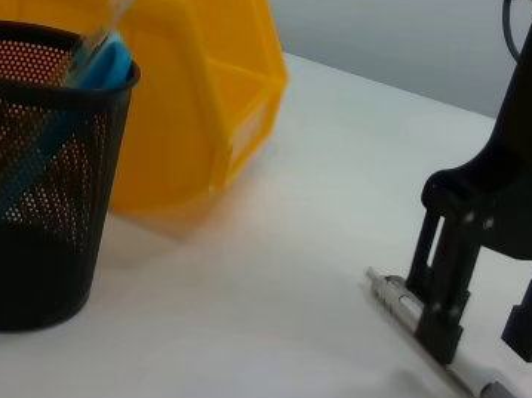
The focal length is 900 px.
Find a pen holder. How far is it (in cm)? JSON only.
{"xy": [18, 153], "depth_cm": 32.9}
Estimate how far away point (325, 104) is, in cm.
75.0
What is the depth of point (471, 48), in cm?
89.4
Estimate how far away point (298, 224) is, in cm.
51.4
